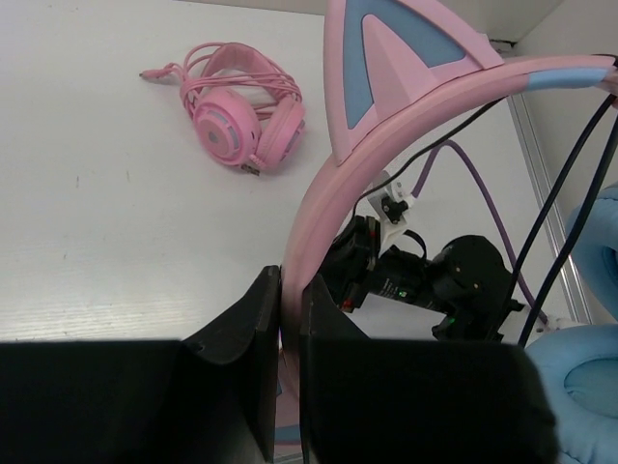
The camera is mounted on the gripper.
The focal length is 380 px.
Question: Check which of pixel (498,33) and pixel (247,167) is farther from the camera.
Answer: Pixel (498,33).

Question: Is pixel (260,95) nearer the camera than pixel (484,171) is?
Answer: Yep.

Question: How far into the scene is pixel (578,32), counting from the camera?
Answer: 73.6 centimetres.

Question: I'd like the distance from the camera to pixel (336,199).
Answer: 11.2 centimetres.

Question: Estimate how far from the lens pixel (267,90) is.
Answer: 59.9 centimetres.

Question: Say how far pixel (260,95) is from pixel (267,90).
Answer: 1.5 centimetres.

